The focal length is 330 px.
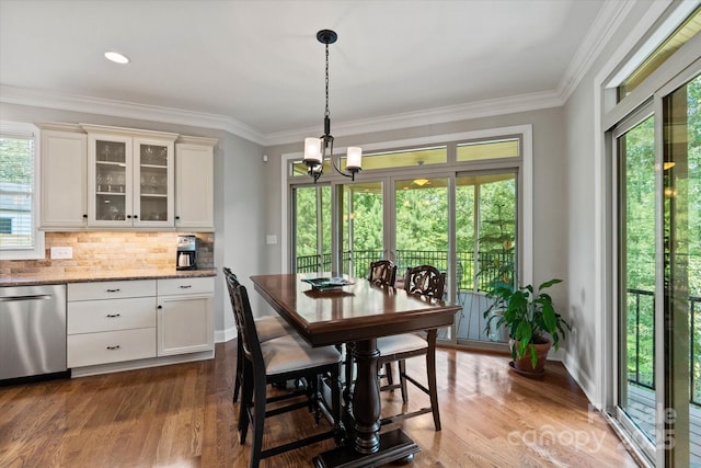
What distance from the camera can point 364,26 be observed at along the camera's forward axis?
223cm

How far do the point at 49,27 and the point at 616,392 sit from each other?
15.2 feet

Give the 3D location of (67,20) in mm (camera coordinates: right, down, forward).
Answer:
(-1872, -1412, 2166)

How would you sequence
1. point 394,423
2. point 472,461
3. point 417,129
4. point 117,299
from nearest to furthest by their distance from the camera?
point 472,461
point 394,423
point 117,299
point 417,129

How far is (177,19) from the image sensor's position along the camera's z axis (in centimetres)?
215

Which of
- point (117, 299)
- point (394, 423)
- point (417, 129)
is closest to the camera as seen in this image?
point (394, 423)

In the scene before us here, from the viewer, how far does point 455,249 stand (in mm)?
3758

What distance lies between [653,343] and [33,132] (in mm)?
5269

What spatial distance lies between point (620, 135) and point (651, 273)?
95 centimetres

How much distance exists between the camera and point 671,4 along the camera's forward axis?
1543 mm

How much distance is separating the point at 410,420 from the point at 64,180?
12.5 ft

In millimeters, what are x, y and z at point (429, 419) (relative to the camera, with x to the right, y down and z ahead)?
(548, 1277, 2260)

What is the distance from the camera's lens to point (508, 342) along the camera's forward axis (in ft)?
11.4

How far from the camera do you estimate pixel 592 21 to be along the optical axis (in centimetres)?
218

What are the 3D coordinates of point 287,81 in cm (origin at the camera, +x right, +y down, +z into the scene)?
(-59, -142, 307)

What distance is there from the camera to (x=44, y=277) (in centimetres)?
303

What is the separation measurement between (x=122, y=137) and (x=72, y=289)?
1.55 m

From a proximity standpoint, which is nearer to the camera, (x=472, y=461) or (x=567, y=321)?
(x=472, y=461)

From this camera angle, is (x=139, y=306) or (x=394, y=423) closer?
(x=394, y=423)

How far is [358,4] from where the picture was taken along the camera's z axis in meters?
2.02

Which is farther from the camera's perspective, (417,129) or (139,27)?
(417,129)

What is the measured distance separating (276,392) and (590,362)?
8.12ft

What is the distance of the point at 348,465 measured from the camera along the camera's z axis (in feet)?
5.50
